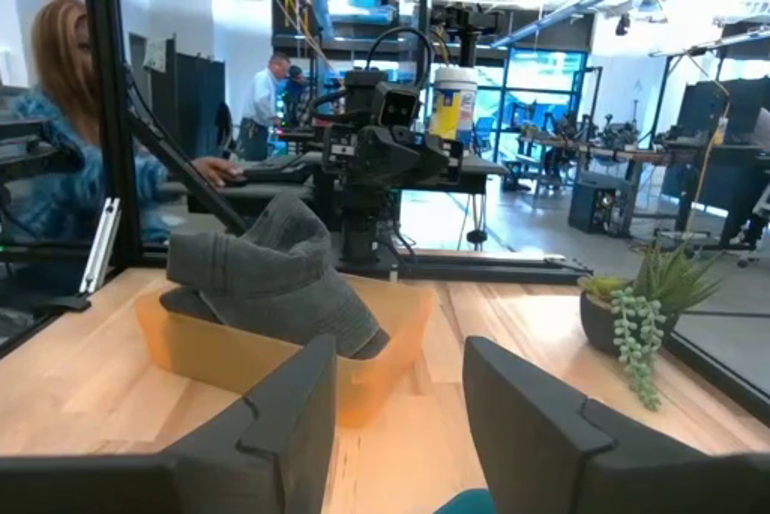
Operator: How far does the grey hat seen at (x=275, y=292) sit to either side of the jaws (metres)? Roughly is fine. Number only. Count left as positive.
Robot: 0.08
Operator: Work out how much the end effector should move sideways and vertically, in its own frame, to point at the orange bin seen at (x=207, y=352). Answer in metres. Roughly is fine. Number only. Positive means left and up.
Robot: 0.15, -0.17
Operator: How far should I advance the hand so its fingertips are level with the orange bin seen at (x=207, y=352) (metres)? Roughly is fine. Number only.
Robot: 0.29
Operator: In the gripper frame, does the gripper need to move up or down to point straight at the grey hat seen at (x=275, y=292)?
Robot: down
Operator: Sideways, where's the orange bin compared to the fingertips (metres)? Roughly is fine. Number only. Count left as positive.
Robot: 0.15
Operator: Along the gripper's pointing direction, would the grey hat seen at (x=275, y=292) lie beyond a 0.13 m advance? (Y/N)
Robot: Y
